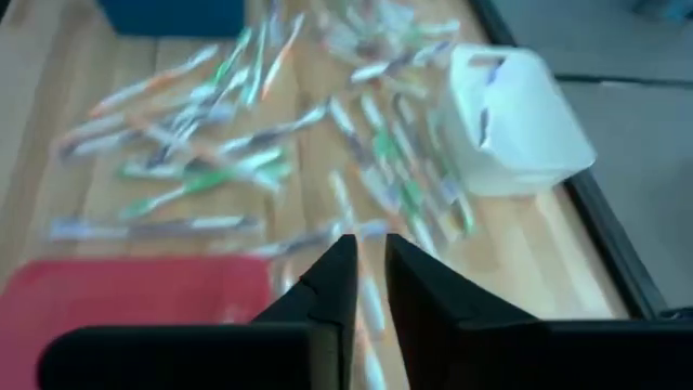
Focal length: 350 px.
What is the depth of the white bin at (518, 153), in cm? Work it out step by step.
Real size ≈ 20.9 cm
Edges: (462, 45), (541, 188)
Apparent size = √((541 - 462)² + (188 - 45)²) = 163 px
Depth = focal length × real size / apparent size = 350 × 20.9 / 163 = 44.9 cm
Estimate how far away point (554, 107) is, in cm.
45.4
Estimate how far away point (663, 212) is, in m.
1.620
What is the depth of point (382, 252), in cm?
38.3
